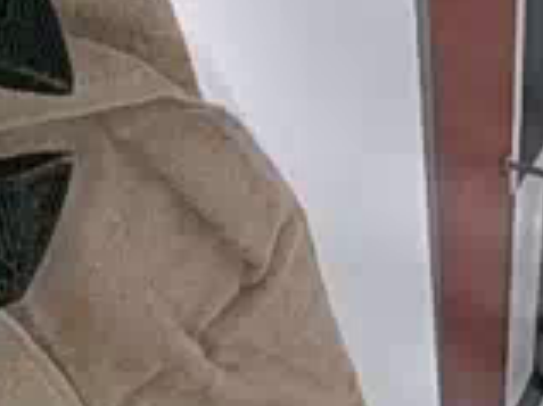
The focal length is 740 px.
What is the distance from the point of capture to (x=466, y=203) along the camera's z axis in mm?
3311

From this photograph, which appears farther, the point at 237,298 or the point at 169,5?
the point at 237,298

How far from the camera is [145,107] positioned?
368 millimetres

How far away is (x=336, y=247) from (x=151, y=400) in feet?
0.701

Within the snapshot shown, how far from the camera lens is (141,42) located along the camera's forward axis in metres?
0.361

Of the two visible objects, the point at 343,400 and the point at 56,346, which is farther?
the point at 343,400

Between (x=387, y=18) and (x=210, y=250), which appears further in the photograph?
(x=387, y=18)

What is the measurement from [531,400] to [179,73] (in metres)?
6.130

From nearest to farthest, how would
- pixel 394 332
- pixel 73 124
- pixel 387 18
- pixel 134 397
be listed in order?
pixel 73 124 < pixel 134 397 < pixel 387 18 < pixel 394 332

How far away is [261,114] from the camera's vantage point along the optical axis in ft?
1.567

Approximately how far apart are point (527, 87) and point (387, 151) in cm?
327.0

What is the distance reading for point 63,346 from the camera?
0.392 meters

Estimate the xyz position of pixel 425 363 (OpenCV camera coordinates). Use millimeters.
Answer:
(174, 179, 846)

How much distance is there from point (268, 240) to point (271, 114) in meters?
0.088

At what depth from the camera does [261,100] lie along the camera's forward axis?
1.553ft

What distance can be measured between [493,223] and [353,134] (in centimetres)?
338.7

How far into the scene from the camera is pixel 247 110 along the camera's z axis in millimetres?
467

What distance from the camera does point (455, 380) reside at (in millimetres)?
3979

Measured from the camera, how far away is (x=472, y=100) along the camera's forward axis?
3030mm

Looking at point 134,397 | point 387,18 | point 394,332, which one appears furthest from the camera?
point 394,332

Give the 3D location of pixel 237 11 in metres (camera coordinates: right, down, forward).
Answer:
(-0.020, -0.113, 0.431)

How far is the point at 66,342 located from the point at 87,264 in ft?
0.145

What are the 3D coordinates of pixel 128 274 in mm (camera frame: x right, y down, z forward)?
(-74, 36, 398)
